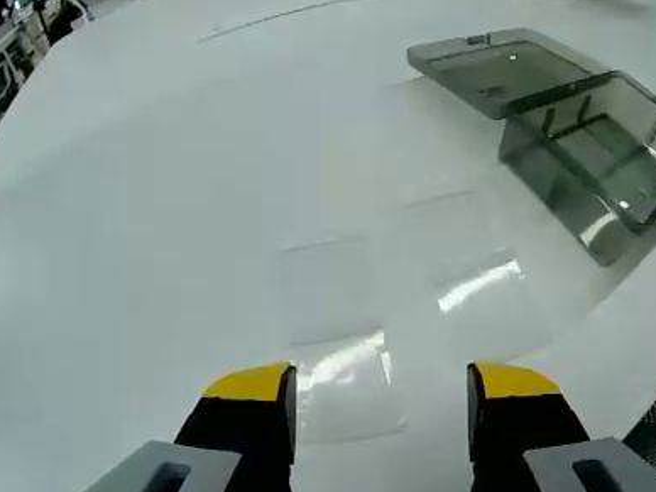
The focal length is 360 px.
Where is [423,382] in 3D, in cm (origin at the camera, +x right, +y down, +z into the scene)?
(4.3, 6.6, 15.6)

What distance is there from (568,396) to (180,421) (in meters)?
0.196

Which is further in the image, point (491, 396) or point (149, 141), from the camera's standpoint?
point (149, 141)

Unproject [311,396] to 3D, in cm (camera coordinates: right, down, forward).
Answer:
(-0.9, 7.2, 16.1)

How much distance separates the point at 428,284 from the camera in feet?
0.603

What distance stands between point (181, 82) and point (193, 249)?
0.238 m

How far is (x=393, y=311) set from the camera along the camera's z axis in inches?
7.03

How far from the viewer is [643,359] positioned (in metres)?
0.133

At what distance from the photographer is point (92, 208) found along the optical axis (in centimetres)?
25.4

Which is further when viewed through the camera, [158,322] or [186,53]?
[186,53]

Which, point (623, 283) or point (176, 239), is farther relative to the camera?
point (176, 239)

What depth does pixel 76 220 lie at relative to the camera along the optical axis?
250 millimetres

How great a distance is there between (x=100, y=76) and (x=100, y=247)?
0.361m

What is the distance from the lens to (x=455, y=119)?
0.833 ft

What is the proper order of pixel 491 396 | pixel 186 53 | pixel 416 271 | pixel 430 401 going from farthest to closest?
pixel 186 53 > pixel 416 271 > pixel 430 401 > pixel 491 396

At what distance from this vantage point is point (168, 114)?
31.3 centimetres

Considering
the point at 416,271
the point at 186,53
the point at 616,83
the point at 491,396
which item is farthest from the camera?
the point at 186,53

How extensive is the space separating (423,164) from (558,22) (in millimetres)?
400

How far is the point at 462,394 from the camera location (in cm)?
15.0

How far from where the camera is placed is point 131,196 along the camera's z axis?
25.4cm

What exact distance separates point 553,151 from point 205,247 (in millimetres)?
217

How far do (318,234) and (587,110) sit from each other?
0.813 ft

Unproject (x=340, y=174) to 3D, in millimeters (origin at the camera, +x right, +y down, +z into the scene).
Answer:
(8, -47, 236)
